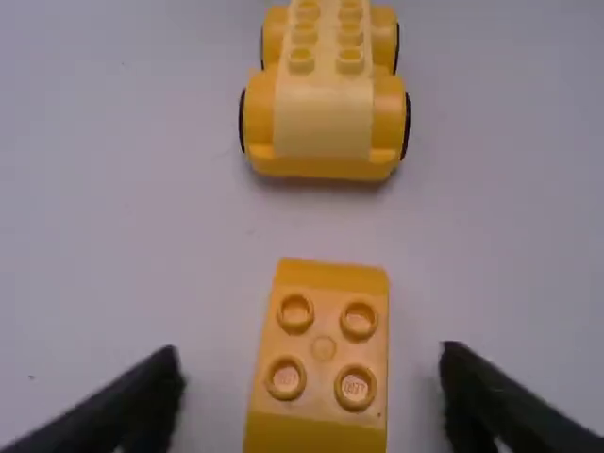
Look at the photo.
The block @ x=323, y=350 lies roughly 10 mm from the fingertips.
